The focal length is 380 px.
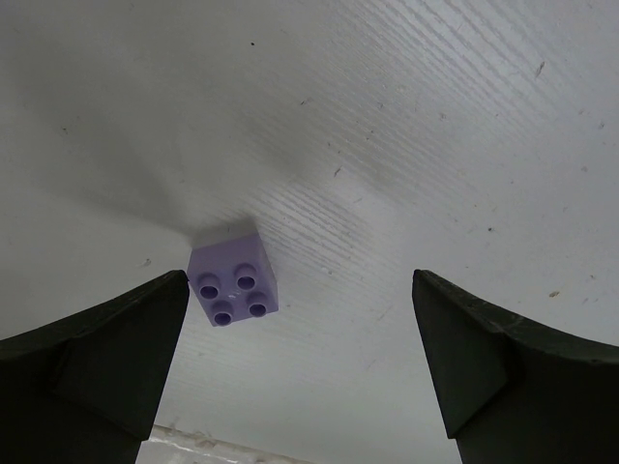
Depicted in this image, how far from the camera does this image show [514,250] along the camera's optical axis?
0.635 feet

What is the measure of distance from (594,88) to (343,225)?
11.6 centimetres

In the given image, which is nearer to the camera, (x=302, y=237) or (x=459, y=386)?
(x=459, y=386)

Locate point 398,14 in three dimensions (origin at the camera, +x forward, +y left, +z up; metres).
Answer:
(0.129, -0.030, 0.077)

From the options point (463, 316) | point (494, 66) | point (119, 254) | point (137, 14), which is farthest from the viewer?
point (119, 254)

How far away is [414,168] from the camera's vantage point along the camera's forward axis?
0.161m

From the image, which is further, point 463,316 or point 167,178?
point 167,178

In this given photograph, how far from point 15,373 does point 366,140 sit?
0.426 ft

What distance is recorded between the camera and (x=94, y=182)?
14.8 centimetres

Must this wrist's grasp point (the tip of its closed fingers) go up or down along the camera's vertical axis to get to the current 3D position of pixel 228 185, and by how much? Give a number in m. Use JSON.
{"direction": "up", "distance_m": 0.038}

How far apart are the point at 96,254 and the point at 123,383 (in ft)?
0.274

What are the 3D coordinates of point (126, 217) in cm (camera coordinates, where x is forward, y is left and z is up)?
(15.7, 7.8, 0.9)

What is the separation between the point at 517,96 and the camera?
0.492 ft

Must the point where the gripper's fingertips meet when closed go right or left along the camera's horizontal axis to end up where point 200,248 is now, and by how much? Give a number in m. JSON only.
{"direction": "left", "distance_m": 0.044}

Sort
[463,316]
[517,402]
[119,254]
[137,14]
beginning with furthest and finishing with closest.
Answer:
[119,254] → [137,14] → [463,316] → [517,402]

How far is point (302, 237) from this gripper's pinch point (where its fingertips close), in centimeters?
2.9

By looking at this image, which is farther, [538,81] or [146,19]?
[538,81]

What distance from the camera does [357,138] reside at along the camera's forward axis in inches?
5.96

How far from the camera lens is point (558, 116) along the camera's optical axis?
157mm

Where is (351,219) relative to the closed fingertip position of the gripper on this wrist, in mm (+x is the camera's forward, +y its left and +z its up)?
(22, -24, 24)

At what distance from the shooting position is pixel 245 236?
16.9cm

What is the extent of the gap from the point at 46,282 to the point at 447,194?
7.30 inches

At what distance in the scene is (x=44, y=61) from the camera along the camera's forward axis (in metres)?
0.124

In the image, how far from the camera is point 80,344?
0.083m

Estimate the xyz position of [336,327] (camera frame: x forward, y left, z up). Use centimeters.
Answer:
(20.7, -1.3, -4.9)

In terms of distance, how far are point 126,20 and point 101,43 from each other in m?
0.011

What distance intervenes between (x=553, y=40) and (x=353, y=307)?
5.68 inches
